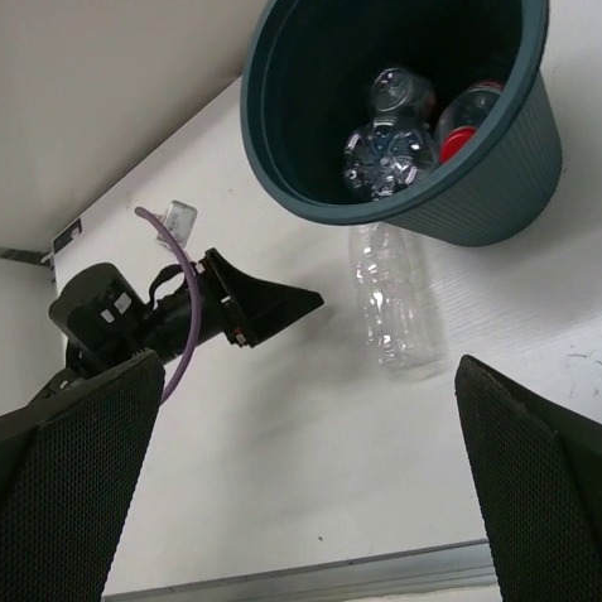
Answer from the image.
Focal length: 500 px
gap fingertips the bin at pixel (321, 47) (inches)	14
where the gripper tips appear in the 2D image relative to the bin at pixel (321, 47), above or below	below
